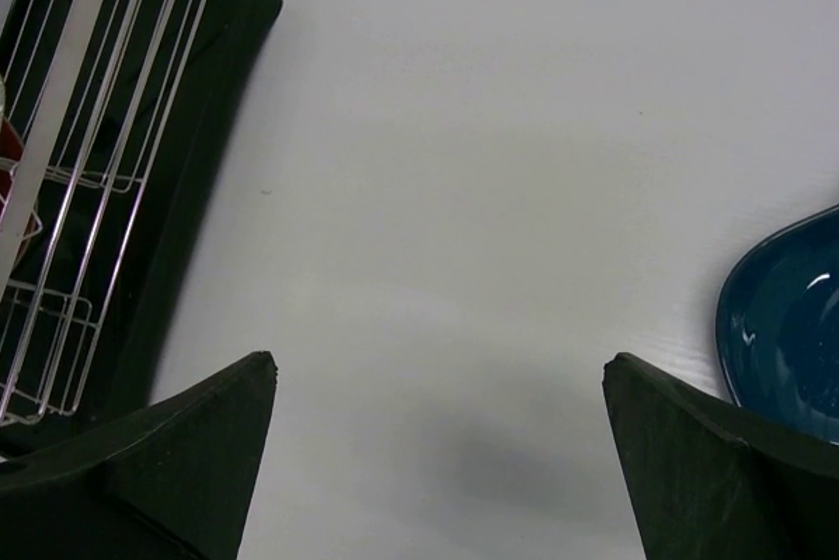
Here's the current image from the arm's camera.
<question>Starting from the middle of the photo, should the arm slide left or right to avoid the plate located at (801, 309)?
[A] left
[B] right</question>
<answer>A</answer>
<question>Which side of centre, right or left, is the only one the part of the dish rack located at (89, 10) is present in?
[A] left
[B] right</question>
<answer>A</answer>
